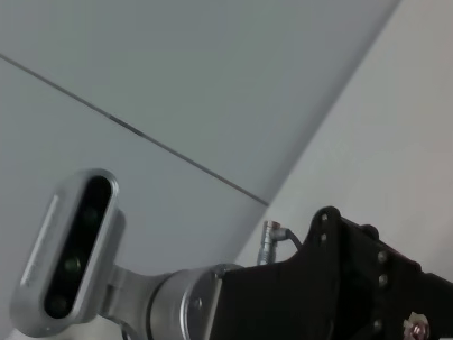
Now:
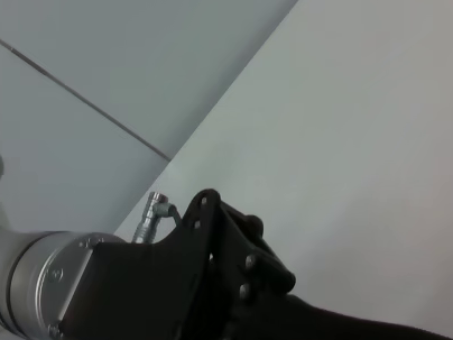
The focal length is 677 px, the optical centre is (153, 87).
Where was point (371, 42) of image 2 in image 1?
[452, 69]
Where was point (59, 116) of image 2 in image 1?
[158, 171]
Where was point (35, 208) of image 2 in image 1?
[144, 261]
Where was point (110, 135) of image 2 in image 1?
[208, 185]
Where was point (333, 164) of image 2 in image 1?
[428, 191]
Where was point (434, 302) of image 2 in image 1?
out of view
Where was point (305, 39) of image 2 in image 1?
[387, 74]
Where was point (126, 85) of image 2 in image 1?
[217, 137]
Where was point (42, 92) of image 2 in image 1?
[140, 150]
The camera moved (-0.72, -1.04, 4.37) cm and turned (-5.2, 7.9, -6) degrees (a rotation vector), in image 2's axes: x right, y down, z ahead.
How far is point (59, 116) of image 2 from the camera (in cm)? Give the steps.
Match in image 1: (158, 171)
Lens distortion: small
With the camera's turn undone = (158, 171) rotated by (5.2, -7.9, 6) degrees = (59, 105)
Parallax in y = 105 - 116 = -11 px
Pixels from centre = 105 - 87 = 18 px
Depth = (focal length * move down - pixels from centre * move ahead) / parallax = (677 * (-1.04) - 18 * 4.37) / (-11) = (-704.08 - 78.66) / (-11) = -782.74 / (-11) = 71.2 cm
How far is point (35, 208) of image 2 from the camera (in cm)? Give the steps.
Match in image 1: (144, 261)
Lens distortion: small
With the camera's turn undone = (144, 261) rotated by (5.2, -7.9, 6) degrees = (36, 192)
Parallax in y = 192 - 208 = -16 px
Pixels from centre = 192 - 87 = 105 px
Depth = (focal length * move down - pixels from centre * move ahead) / parallax = (677 * (-1.04) - 105 * 4.37) / (-16) = (-704.08 - 458.85) / (-16) = -1162.93 / (-16) = 72.7 cm
